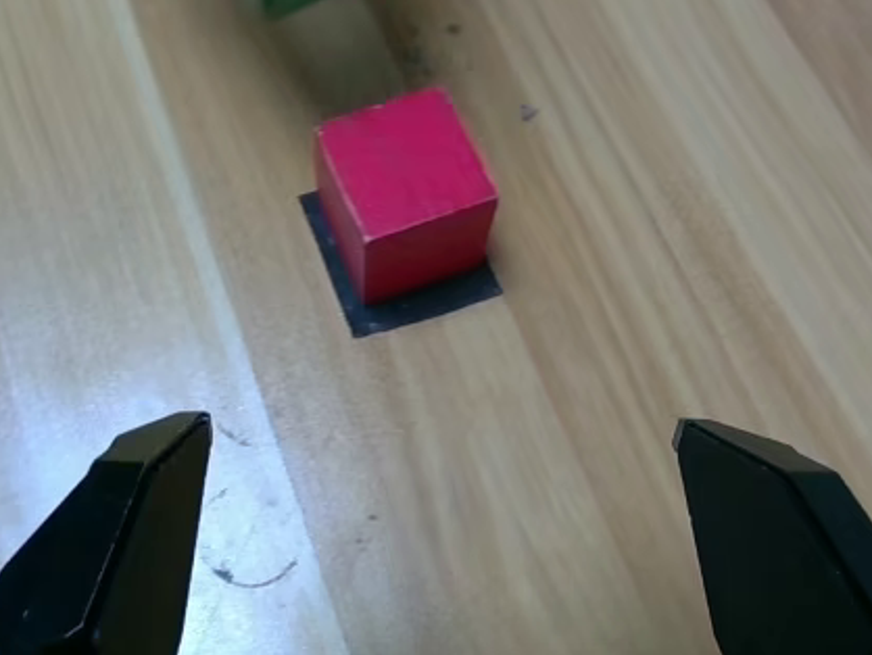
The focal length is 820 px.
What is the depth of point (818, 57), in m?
0.295
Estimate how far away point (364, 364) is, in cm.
25.0
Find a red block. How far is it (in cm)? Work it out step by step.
Position in the image: (407, 190)
Opposite edges: (375, 107), (439, 279)
Size in the image = √((439 − 375)² + (279 − 107)²) = 184 px
Real size ≈ 5.4 cm
Distance from the camera = focal length × real size ÷ size in the image = 820 × 5.4 ÷ 184 = 24.1 cm
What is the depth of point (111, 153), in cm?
27.2
